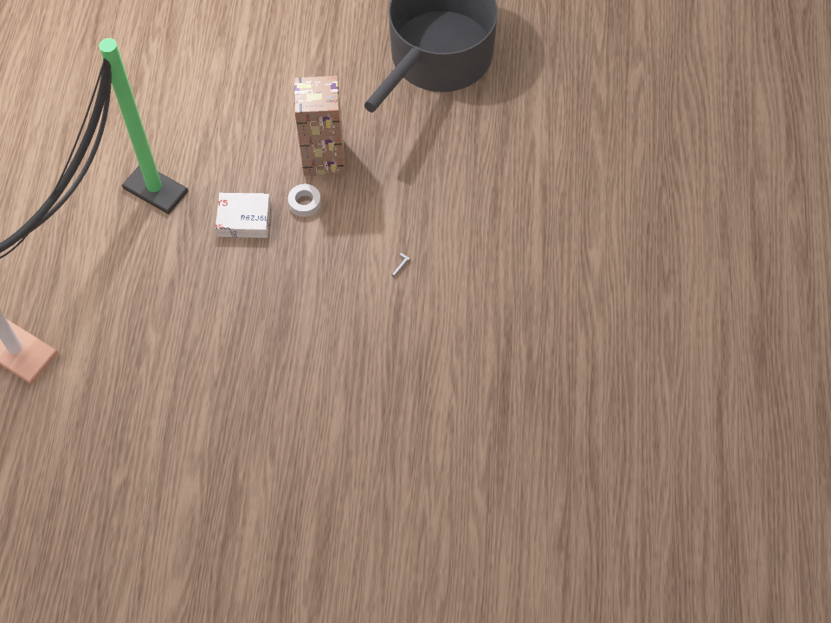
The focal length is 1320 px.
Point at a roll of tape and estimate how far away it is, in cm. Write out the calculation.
Position in the image: (304, 208)
Edges: (288, 200), (320, 200)
Apparent size = 320 − 288 = 32 px
True size ≈ 5.7 cm
Depth = focal length × true size ÷ apparent size = 1320 × 5.7 ÷ 32 = 235.1 cm
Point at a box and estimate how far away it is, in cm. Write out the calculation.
Position in the image: (243, 215)
Edges: (217, 214), (269, 216)
Apparent size = √((269 − 217)² + (216 − 214)²) = 52 px
True size ≈ 9.1 cm
Depth = focal length × true size ÷ apparent size = 1320 × 9.1 ÷ 52 = 231.0 cm
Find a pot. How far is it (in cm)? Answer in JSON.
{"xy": [438, 35], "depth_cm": 252.1}
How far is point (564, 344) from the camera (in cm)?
221.9
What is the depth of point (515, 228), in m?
2.325
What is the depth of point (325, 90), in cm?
222.9
